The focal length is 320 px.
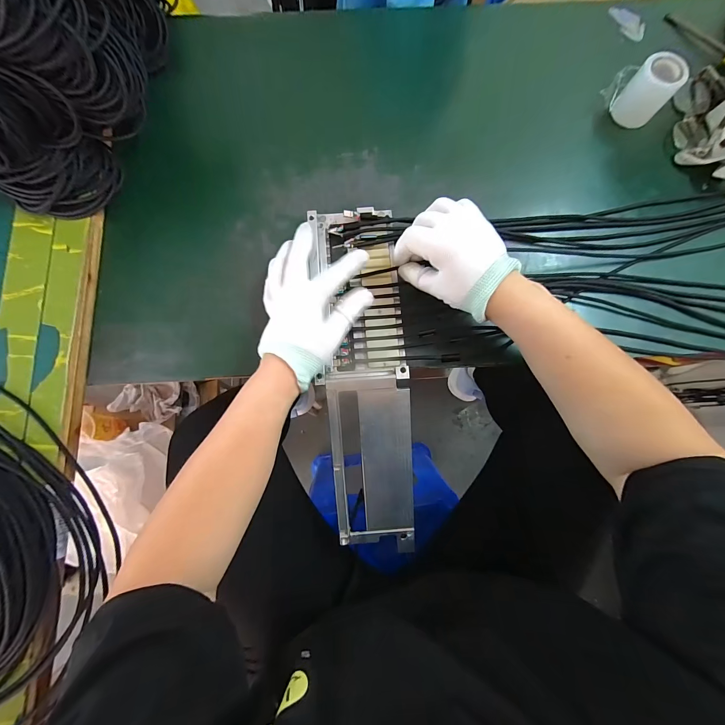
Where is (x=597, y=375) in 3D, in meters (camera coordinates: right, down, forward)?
(0.201, 0.011, 0.272)

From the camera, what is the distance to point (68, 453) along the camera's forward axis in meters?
0.318

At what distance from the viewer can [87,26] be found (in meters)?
0.285

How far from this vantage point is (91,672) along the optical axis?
19.3 cm

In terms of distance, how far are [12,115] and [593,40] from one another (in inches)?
28.48

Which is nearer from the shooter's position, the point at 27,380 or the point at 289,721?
the point at 289,721

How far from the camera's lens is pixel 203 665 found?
19.8cm

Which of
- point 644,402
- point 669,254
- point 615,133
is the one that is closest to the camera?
point 644,402

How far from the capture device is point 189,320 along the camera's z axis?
360 millimetres

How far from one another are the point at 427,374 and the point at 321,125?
0.633m

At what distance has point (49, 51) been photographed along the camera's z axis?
0.281 metres

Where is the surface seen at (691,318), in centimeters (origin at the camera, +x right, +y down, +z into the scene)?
(37.4, -4.9, 36.0)

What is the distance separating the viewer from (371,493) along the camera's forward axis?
0.354m

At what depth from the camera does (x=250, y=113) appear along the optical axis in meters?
0.541

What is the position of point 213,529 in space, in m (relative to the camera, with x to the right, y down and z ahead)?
(-0.127, 0.143, 0.271)

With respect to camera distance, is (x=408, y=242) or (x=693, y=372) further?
(x=693, y=372)

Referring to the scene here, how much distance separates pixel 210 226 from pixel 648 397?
18.84 inches

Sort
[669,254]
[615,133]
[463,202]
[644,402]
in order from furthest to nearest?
[615,133]
[669,254]
[463,202]
[644,402]

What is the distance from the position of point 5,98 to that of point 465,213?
1.414 ft

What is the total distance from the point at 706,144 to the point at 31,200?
0.788 meters

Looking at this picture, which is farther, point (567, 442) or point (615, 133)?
point (615, 133)

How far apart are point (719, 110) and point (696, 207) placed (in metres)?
0.126

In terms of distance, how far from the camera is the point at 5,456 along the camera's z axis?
0.307 meters
